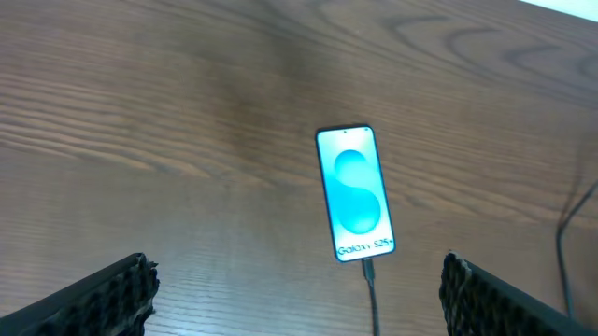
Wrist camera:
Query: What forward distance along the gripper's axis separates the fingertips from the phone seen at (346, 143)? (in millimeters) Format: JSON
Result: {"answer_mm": 276}
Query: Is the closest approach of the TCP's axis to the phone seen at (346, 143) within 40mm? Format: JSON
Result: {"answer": false}
